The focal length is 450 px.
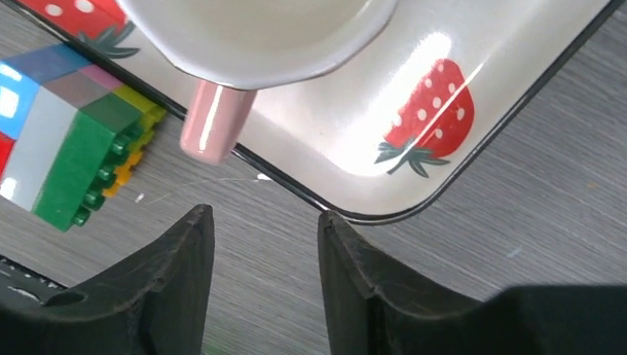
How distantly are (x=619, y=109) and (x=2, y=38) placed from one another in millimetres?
332

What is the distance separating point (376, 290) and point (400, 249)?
7.86 inches

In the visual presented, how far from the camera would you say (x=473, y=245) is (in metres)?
0.271

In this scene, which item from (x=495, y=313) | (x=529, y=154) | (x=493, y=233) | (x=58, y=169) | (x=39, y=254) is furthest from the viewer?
(x=39, y=254)

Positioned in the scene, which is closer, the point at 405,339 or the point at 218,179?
the point at 405,339

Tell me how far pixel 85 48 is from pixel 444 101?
0.615 feet

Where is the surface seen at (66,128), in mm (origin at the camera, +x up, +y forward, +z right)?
(22, 186, -109)

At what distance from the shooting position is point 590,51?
0.223 metres

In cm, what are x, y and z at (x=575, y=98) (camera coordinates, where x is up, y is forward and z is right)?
(4.0, 23.3, 13.0)

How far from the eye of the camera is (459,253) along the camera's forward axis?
27.4 cm

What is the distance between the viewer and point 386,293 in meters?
0.079

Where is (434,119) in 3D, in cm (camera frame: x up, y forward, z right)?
(3.0, 23.5, 6.2)

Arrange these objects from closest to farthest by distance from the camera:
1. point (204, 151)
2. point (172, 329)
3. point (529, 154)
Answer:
point (172, 329) → point (204, 151) → point (529, 154)

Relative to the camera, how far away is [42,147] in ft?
0.624

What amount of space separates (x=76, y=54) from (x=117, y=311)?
0.659ft

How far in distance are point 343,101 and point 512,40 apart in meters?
0.085

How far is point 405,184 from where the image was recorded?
0.248 metres

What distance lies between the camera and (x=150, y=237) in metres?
0.282

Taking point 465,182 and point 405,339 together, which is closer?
point 405,339

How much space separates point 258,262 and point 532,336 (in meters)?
0.260

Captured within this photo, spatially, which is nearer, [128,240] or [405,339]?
[405,339]

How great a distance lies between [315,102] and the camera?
0.238 metres

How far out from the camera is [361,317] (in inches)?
2.97
